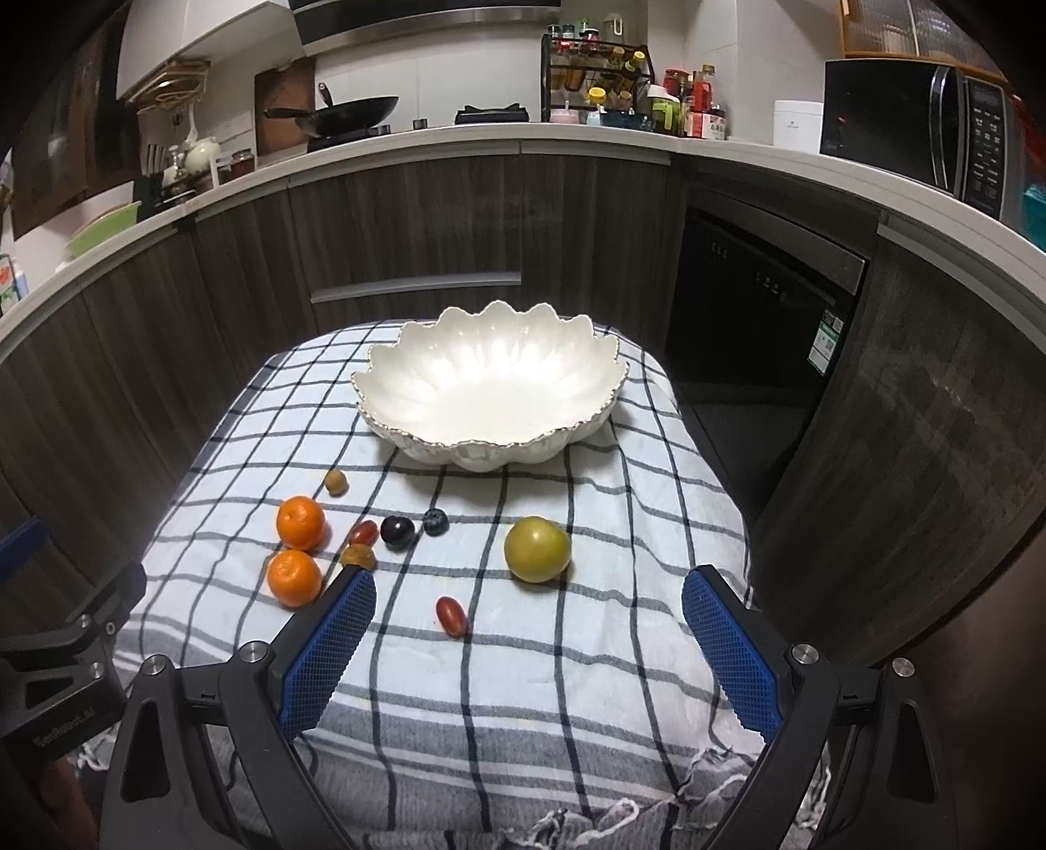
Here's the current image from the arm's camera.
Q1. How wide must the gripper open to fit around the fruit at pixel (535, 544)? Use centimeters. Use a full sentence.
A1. The fruit at pixel (535, 544) is roughly 4.6 cm across.

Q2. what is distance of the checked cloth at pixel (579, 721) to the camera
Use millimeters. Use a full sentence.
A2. The camera is separated from the checked cloth at pixel (579, 721) by 204 mm.

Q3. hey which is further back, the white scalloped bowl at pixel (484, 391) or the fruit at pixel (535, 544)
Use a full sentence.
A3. Of the two, the white scalloped bowl at pixel (484, 391) and the fruit at pixel (535, 544), the farther is the white scalloped bowl.

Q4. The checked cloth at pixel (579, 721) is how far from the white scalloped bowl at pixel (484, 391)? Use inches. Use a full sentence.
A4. distance from the white scalloped bowl at pixel (484, 391) to the checked cloth at pixel (579, 721) is roughly 14.3 in

